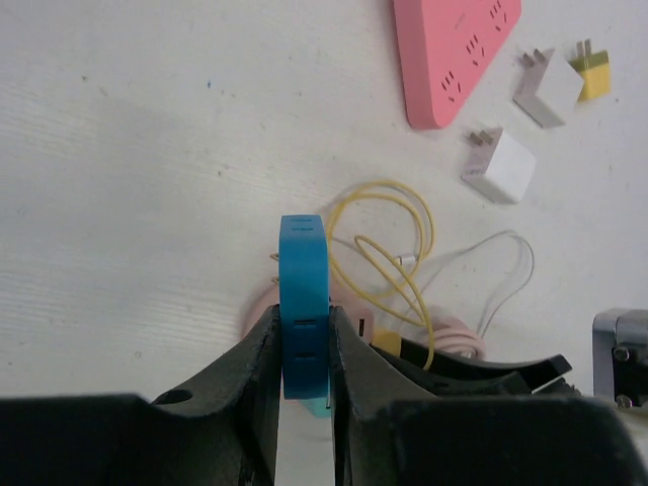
Input: Which half of the frame is the worse place to drop a tool that must not touch the white charger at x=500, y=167, left or right?
Output: right
Input: Compared with the socket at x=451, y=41, does the white charger have more room between it and the photo's top edge?
Output: yes
Input: If this photo were placed immediately to the left of another photo, would the socket be closer to the join than to this photo's outer edge?
Output: yes
Input: Pushing the socket from its right side in the image, would it travel toward the edge or the middle of the photo?
Output: the middle
